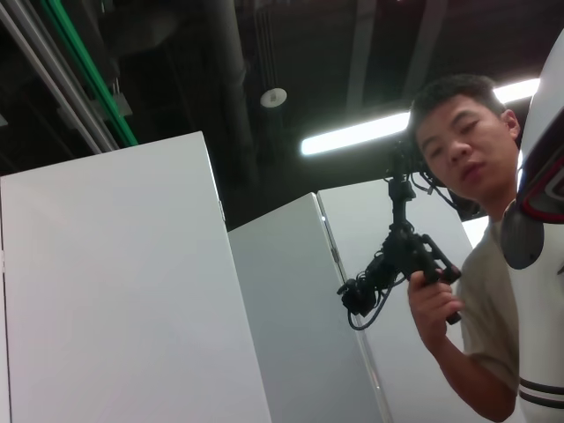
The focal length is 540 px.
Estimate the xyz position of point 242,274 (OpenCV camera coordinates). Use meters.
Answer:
(-0.096, 0.175, 1.547)

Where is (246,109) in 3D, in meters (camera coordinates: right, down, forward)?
(-0.200, -0.704, 3.610)

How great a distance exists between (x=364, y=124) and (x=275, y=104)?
2.078 ft

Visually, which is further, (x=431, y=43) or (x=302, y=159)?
(x=302, y=159)

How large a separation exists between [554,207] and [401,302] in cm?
106.0

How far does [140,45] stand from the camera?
8.683ft

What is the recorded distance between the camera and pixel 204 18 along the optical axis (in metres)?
2.723

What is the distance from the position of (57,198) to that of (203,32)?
2333 mm

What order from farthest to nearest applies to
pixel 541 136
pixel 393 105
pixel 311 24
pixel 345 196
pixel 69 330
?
1. pixel 393 105
2. pixel 311 24
3. pixel 345 196
4. pixel 69 330
5. pixel 541 136

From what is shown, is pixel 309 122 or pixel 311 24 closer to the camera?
pixel 311 24

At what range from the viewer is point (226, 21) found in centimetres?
261.6

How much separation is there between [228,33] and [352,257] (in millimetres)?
1690

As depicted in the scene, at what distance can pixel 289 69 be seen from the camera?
357.0cm

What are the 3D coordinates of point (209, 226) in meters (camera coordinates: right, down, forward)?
(-0.118, 0.021, 0.944)

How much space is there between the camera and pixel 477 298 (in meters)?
0.965

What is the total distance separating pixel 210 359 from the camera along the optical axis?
84.9 centimetres

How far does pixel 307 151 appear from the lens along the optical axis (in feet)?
12.284

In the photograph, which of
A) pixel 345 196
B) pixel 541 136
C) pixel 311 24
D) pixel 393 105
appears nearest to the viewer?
pixel 541 136

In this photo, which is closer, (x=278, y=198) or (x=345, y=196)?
(x=345, y=196)

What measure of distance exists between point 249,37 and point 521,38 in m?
1.945

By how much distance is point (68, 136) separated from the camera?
116.83 inches

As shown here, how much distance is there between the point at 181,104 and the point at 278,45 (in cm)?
78.1

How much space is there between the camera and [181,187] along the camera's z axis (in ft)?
3.185
